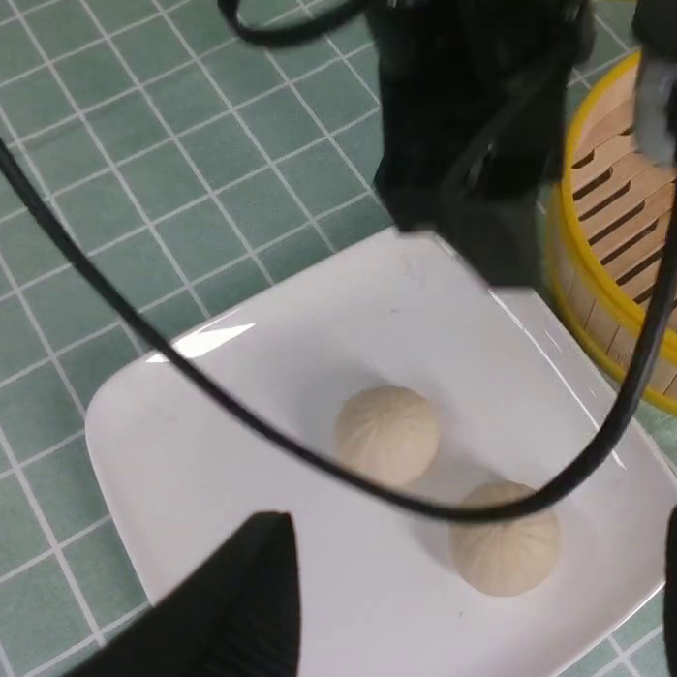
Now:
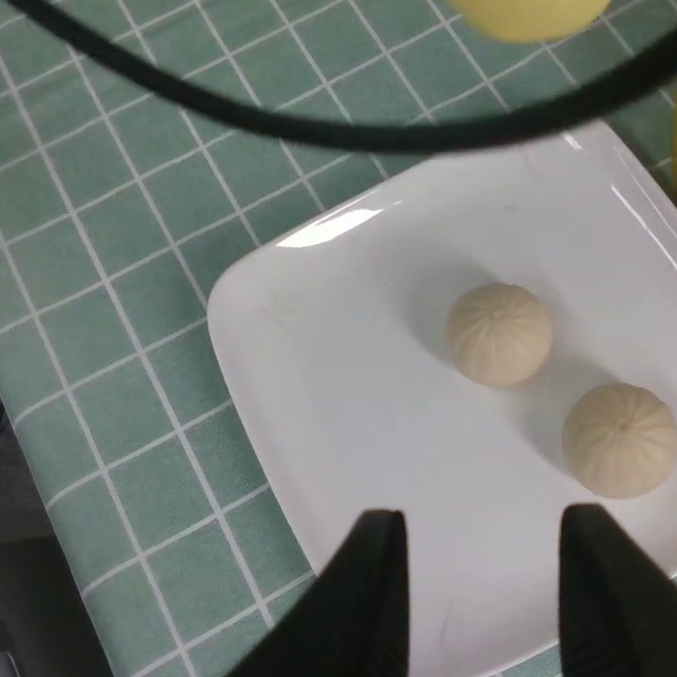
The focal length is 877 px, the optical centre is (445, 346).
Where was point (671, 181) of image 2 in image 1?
[546, 284]
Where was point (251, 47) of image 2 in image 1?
[135, 159]
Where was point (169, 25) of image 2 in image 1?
[52, 138]
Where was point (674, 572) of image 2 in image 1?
[560, 668]
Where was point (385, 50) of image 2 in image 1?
[271, 162]
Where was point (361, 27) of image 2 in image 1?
[246, 140]
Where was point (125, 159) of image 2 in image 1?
[4, 270]
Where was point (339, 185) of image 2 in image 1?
[225, 291]
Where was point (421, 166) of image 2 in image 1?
[307, 271]
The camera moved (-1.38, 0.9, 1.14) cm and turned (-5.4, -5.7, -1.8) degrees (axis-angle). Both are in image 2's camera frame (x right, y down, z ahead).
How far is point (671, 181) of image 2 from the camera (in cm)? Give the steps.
In image 1: (546, 284)
Lens distortion: small
Without the rotation = (546, 284) rotated by (5.4, 5.7, 1.8) degrees = (641, 203)
Disparity in x = 641 - 671 = -30 px
Pixels from centre = 641 - 445 = 196 px
Depth = (focal length * move right - pixels from centre * move ahead) / disparity = (877 * (-1.38) - 196 * 1.14) / (-30) = (-1210.26 - 223.44) / (-30) = -1433.7 / (-30) = 47.8 cm
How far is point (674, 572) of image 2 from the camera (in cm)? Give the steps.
In image 1: (560, 668)
Lens distortion: small
Without the rotation = (560, 668) rotated by (5.4, 5.7, 1.8) degrees = (637, 586)
Disparity in x = 637 - 674 = -37 px
Pixels from centre = 637 - 445 = 192 px
Depth = (focal length * move right - pixels from centre * move ahead) / disparity = (877 * (-1.38) - 192 * 1.14) / (-37) = (-1210.26 - 218.88) / (-37) = -1429.14 / (-37) = 38.6 cm
